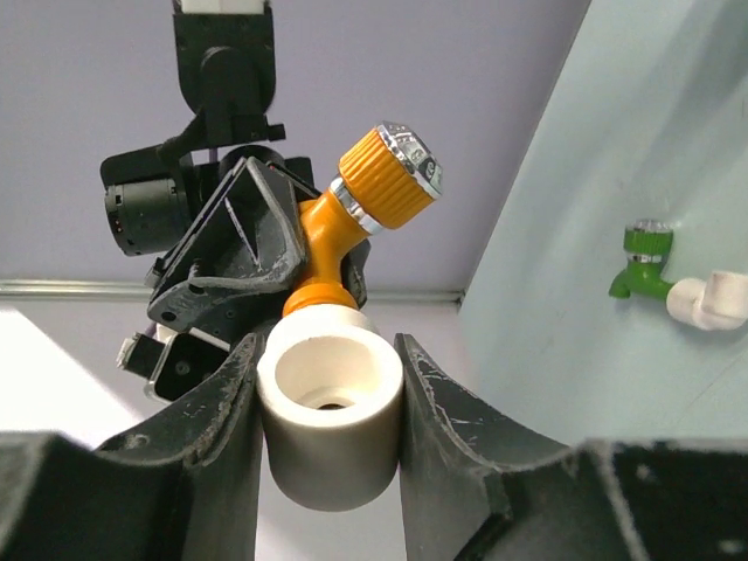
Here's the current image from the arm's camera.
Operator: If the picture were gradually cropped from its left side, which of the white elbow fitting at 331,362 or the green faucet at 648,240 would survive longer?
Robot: The green faucet.
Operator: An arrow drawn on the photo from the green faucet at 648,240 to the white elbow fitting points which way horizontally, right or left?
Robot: Left.
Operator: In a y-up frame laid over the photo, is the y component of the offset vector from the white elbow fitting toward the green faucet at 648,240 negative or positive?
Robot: Positive.
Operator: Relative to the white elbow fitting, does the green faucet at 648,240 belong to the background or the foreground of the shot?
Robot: The background.
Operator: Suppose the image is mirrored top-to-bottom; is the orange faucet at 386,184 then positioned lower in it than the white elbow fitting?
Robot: Yes.
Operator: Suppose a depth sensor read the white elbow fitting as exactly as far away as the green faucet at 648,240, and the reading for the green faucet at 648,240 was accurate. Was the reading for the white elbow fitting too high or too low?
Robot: Too high.
